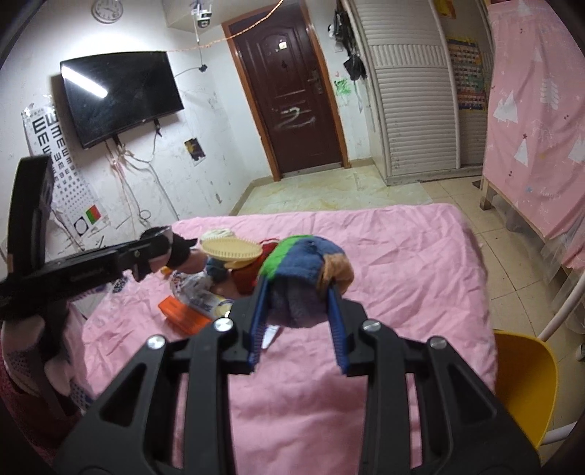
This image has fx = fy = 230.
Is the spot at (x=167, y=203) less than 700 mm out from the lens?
no
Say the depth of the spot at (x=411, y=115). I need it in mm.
About 1468 mm.
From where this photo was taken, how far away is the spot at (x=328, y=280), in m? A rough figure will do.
It's about 0.11 m away.
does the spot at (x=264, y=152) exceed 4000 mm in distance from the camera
no
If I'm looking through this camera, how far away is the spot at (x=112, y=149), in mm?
Maybe 854 mm.
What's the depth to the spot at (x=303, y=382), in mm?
Depth: 143 mm.
